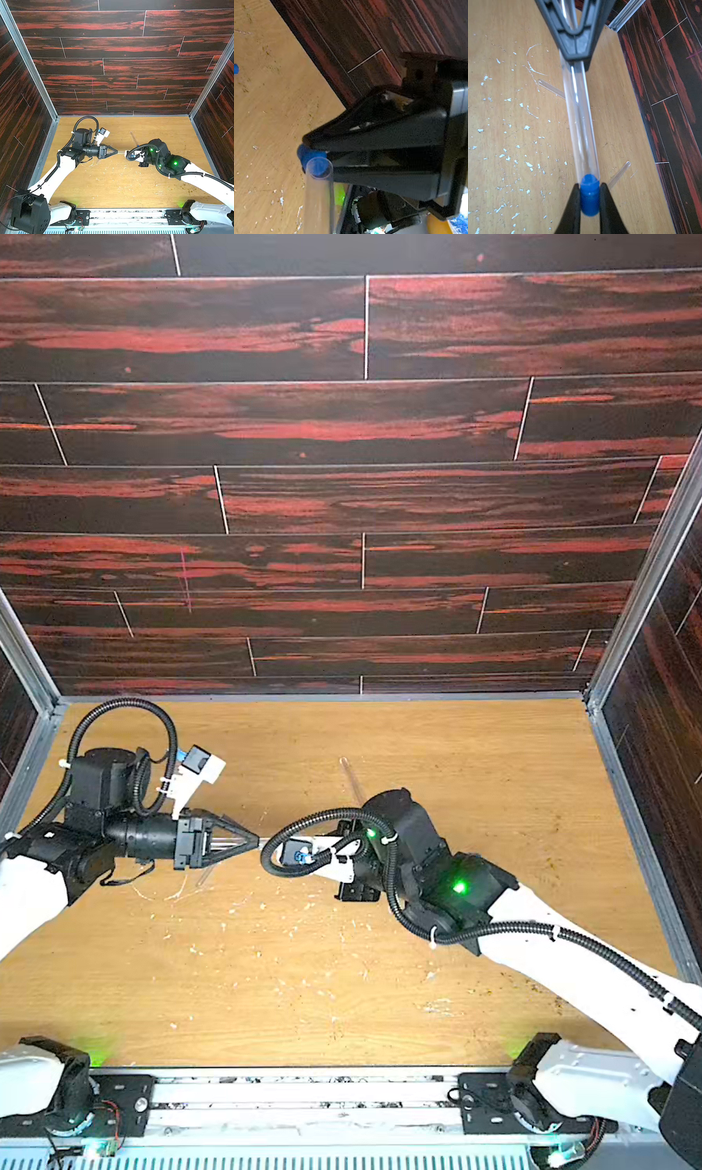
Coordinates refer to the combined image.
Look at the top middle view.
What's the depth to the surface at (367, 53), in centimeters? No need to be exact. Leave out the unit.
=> 73
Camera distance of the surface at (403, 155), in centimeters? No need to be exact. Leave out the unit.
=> 17
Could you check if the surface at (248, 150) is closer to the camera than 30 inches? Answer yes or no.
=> yes
